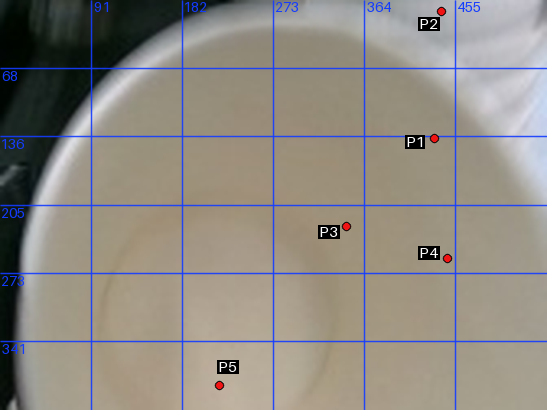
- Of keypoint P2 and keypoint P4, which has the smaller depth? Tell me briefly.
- Should be keypoint P4.
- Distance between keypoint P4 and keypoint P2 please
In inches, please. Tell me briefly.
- That's roughly 4.9 inches.
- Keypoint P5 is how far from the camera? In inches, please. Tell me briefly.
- Depth: 4.9 inches.
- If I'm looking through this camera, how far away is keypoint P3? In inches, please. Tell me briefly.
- Somewhere near 4.9 inches.
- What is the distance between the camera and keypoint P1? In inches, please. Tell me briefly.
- That's 4.1 inches.
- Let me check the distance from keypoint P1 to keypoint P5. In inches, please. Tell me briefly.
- About 2.2 inches.
